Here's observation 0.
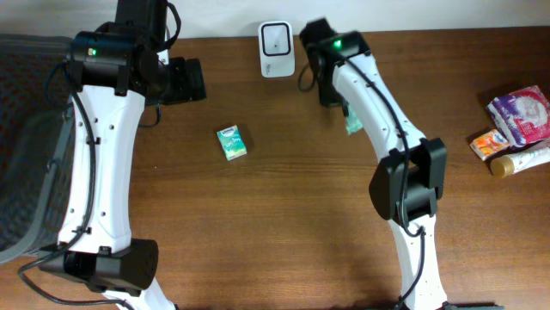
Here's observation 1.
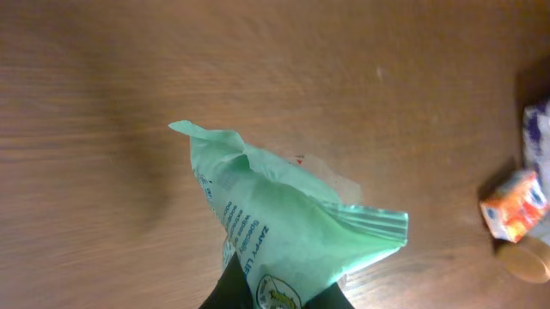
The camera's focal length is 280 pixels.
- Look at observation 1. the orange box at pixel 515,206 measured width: 3 inches
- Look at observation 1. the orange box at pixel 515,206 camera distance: 12 inches
